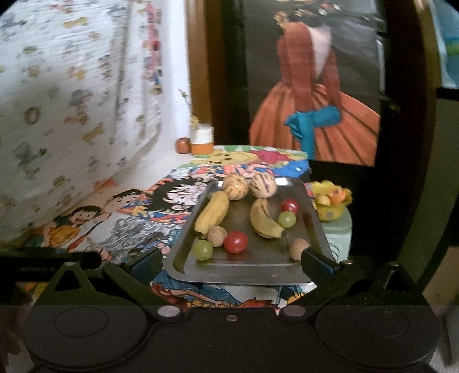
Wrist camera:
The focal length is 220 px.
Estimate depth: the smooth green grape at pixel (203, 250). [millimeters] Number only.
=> 264
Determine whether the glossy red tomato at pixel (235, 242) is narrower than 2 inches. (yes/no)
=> yes
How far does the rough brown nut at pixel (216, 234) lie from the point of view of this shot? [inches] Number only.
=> 11.2
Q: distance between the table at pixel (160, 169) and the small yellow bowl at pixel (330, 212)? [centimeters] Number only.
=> 60.4
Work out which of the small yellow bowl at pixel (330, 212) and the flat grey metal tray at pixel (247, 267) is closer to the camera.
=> flat grey metal tray
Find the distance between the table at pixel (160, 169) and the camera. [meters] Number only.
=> 0.626
